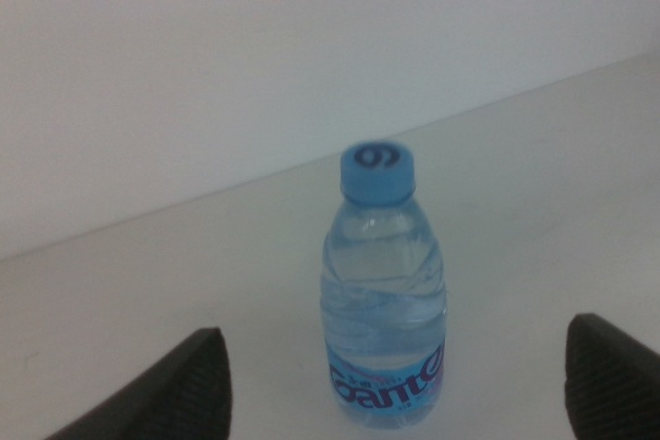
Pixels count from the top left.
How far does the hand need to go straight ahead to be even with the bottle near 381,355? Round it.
11 cm.

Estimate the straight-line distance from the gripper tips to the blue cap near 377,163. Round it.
10 cm.

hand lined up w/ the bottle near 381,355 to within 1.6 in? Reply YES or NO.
NO.

